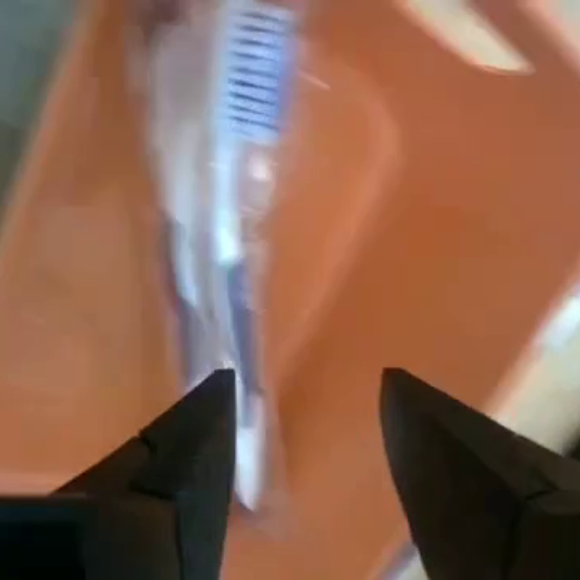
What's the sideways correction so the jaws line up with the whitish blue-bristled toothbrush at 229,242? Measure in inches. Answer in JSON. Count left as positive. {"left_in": 0.7}
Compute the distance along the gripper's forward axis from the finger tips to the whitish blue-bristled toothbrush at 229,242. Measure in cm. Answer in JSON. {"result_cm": 3.4}
